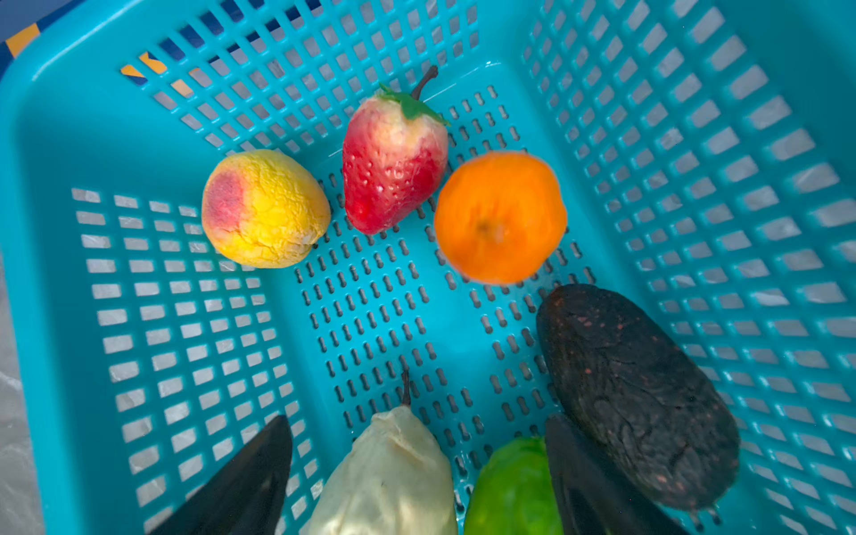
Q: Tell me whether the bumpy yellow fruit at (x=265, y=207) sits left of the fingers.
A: yes
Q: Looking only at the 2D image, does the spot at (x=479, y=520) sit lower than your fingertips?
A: Yes.
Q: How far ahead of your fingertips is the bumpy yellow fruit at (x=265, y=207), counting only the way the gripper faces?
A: It's 8.3 centimeters.
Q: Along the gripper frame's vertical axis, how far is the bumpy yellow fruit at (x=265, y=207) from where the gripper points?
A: The gripper should go 4.4 centimeters up.
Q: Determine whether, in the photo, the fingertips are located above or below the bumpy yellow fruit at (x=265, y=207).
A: The fingertips appear below the bumpy yellow fruit at (x=265, y=207) in the photo.
